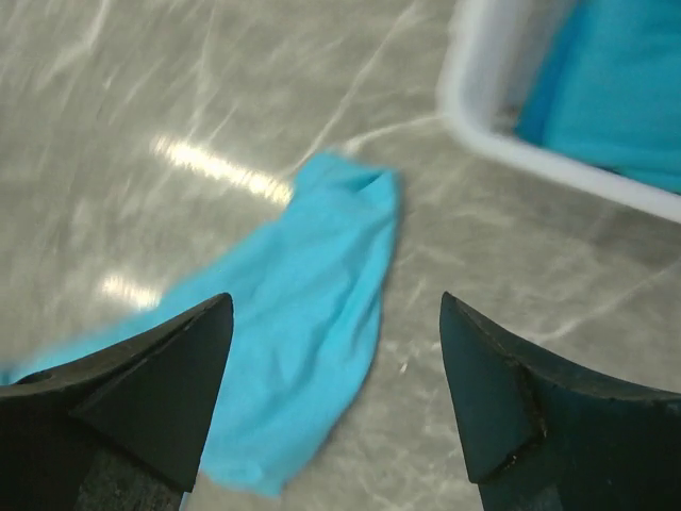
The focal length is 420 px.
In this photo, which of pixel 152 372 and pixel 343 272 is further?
pixel 343 272

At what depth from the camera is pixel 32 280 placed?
379mm

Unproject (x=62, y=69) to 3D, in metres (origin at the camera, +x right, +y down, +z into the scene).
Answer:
(-0.266, -0.171, 0.385)

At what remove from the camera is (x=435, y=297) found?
33.7cm

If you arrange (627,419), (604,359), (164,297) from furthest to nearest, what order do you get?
(164,297) → (604,359) → (627,419)

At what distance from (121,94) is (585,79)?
381mm

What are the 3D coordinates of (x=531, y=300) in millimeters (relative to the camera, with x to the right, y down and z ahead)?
(144, 37, 328)

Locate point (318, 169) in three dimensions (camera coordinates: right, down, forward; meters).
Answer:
(-0.025, -0.068, 0.343)

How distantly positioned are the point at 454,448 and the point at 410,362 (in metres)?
0.076

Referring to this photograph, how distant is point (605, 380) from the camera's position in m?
0.076

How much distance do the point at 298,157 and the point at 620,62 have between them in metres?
0.243

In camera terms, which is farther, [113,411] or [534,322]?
[534,322]

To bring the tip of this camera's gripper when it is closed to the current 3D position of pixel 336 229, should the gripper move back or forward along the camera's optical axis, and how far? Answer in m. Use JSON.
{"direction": "forward", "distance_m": 0.186}

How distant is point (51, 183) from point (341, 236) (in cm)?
27.6

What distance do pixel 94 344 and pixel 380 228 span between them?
27.3 centimetres

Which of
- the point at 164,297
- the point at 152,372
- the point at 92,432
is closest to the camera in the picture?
the point at 92,432

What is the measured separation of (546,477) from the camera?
7.0 centimetres

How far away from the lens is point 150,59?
14.76 inches

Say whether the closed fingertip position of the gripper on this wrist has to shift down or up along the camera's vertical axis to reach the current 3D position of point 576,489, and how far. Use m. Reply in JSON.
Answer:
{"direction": "down", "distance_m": 0.018}

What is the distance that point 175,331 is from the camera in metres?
0.105

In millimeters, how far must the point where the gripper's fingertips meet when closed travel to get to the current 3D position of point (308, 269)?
198

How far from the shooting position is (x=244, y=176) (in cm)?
36.0

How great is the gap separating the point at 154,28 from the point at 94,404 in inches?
15.95

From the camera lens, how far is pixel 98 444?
2.81 inches

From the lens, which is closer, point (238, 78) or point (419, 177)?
point (419, 177)

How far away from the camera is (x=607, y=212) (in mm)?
324

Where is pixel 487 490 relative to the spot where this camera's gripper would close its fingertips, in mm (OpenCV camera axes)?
(38, 37, -52)
